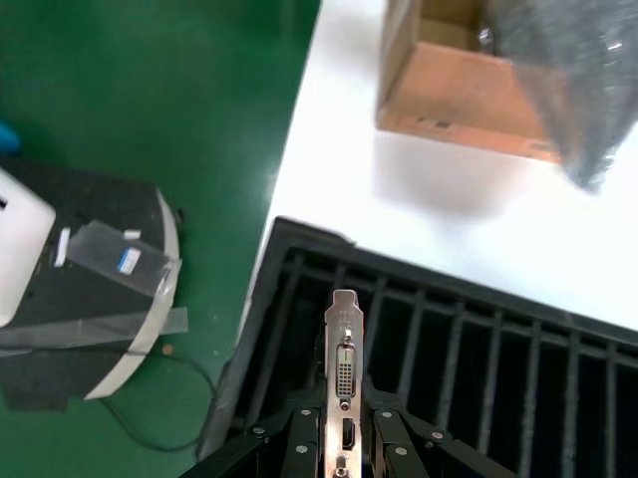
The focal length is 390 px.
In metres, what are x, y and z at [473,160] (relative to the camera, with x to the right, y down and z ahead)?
(0.226, -0.120, 0.579)

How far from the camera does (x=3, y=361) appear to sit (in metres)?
0.817

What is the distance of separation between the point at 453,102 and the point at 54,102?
1355mm

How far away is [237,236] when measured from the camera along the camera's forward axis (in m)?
1.218

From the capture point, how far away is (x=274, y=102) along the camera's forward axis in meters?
1.401

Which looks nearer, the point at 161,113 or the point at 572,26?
the point at 572,26

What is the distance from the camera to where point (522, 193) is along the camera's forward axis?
57.2 cm

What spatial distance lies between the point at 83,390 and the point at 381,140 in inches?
31.40

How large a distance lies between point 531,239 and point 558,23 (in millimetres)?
379

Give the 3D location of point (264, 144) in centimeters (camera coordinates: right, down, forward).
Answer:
(-19.3, -33.1, 133.8)

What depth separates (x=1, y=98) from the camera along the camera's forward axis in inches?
50.14

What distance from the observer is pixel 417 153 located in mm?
571

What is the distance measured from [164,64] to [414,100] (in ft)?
3.970

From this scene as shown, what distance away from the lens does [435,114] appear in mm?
522

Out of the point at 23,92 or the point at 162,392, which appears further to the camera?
the point at 23,92

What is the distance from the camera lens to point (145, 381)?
105.0 cm

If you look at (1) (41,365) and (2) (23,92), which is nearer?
(1) (41,365)
